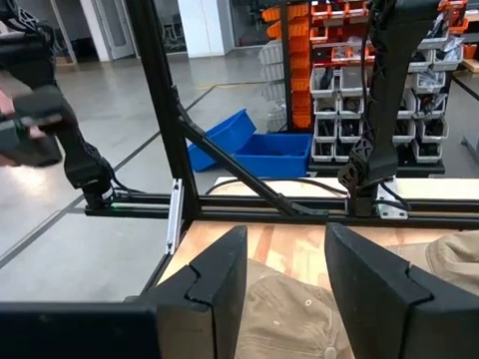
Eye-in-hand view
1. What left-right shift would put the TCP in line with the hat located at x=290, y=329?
3.4 centimeters right
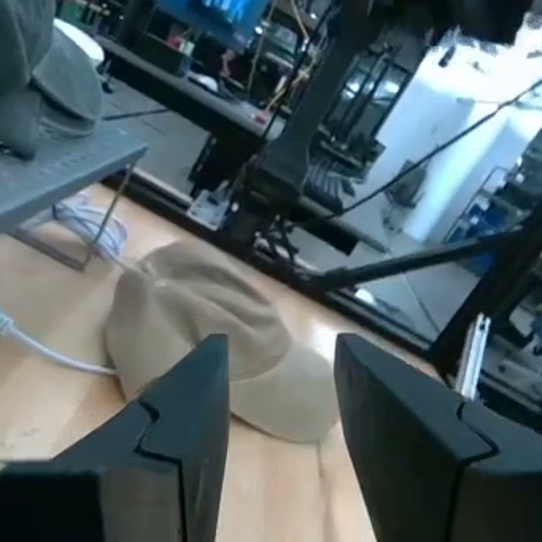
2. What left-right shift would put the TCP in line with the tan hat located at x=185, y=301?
4.8 centimeters left
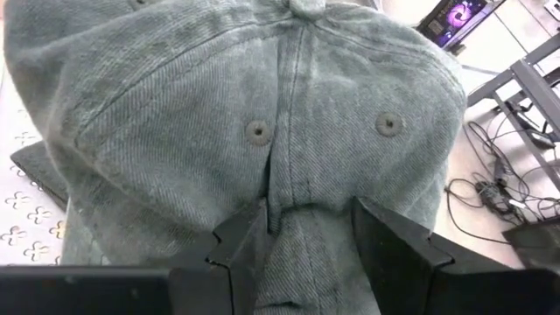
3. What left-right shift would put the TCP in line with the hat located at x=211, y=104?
3.4 centimeters left
